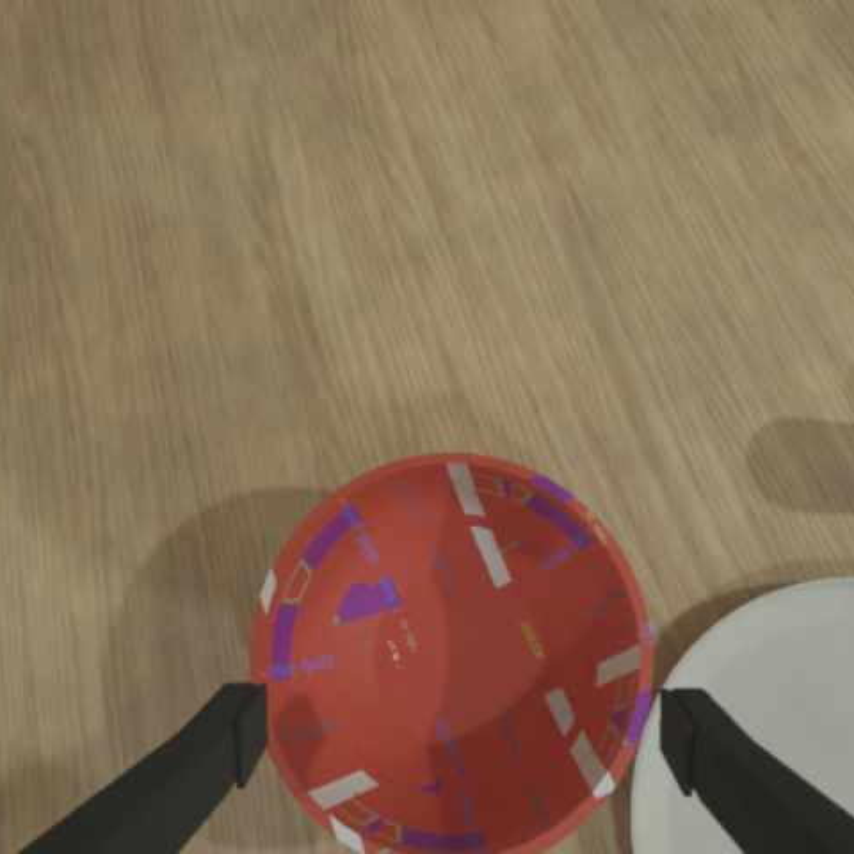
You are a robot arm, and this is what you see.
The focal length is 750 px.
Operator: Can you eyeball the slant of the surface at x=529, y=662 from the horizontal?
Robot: 0°
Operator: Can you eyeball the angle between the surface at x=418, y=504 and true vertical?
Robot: 27°
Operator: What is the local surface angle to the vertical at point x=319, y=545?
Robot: 14°
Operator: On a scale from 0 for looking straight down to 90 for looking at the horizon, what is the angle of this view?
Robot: 22°
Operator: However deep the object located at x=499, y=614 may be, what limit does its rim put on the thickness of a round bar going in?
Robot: 10.9 centimeters
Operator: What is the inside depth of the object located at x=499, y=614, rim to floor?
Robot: 4.6 centimeters
